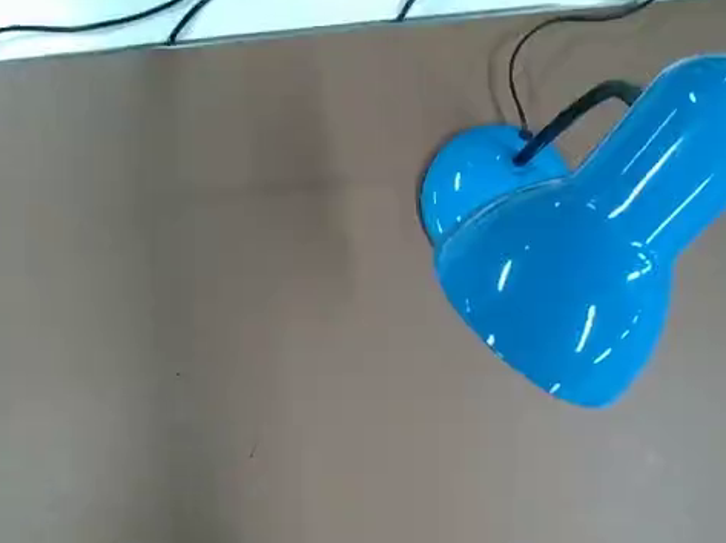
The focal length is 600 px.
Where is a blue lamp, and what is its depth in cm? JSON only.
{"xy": [556, 255], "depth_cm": 22.5}
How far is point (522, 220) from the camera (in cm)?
23.5
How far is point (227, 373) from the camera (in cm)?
55.3
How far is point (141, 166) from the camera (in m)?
0.550
